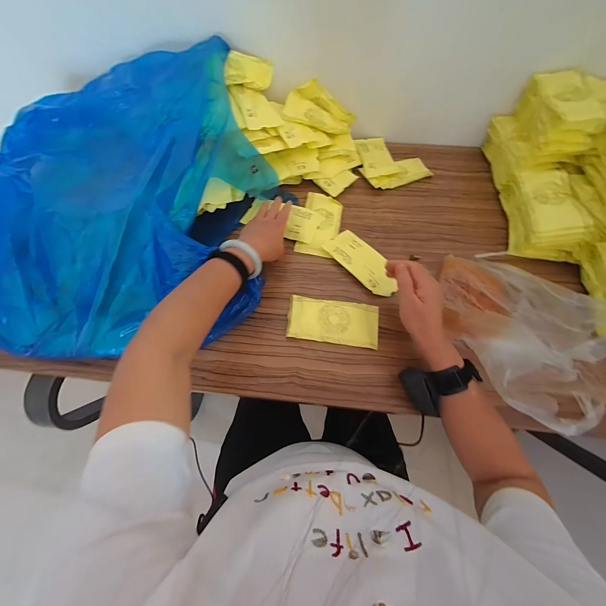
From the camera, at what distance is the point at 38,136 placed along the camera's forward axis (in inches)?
21.38

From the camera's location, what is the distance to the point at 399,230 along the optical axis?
0.596 meters

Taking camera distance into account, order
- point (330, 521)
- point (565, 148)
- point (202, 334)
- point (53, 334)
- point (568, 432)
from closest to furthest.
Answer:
point (330, 521)
point (202, 334)
point (568, 432)
point (53, 334)
point (565, 148)

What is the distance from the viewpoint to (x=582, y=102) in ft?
1.630

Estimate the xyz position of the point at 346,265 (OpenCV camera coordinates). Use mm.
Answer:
(88, -75, 543)

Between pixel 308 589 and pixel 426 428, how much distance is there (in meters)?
0.457

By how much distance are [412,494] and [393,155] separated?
0.732 metres

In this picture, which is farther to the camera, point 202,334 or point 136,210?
point 136,210

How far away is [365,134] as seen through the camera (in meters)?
1.111

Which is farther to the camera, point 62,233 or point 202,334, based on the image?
point 62,233

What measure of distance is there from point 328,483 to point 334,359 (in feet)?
0.615

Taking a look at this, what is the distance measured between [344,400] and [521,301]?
364 mm

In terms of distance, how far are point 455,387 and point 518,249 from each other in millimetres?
370

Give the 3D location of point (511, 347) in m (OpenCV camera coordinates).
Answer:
(0.295, 0.063, 0.382)

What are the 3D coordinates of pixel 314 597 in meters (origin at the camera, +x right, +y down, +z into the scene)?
(0.009, 0.224, 0.206)

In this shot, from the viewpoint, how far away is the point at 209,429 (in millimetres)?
1161

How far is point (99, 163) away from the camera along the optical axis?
21.03 inches

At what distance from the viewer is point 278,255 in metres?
0.503

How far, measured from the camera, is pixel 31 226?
46.8 cm

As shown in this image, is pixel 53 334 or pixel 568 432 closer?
pixel 568 432

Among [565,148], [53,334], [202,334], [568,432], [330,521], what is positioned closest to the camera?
[330,521]

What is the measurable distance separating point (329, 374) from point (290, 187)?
469 millimetres

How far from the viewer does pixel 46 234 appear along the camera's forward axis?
0.464 m
